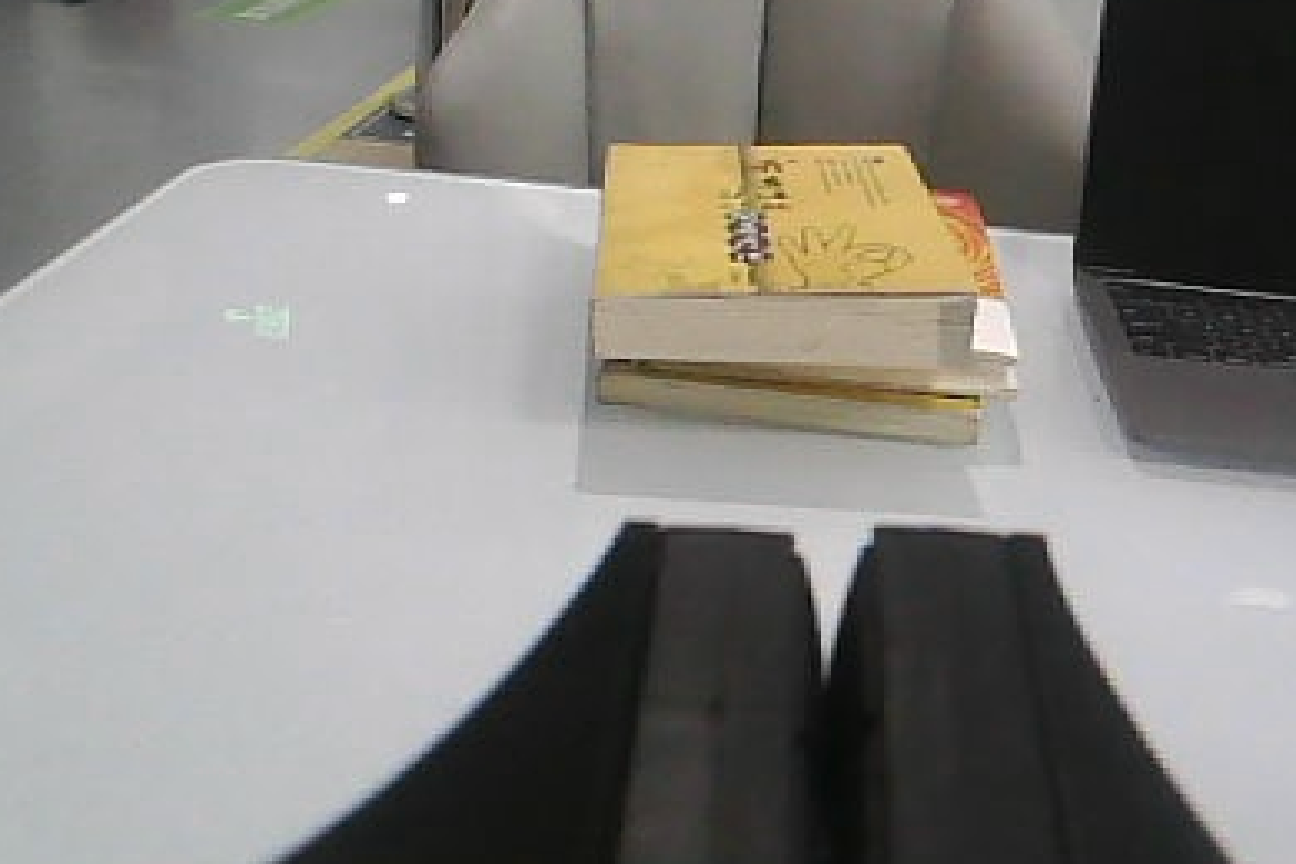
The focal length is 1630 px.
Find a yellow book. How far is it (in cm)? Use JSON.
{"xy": [746, 250], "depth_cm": 63.8}
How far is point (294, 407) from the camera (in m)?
0.620
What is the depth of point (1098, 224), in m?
0.822
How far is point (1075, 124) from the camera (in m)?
1.112
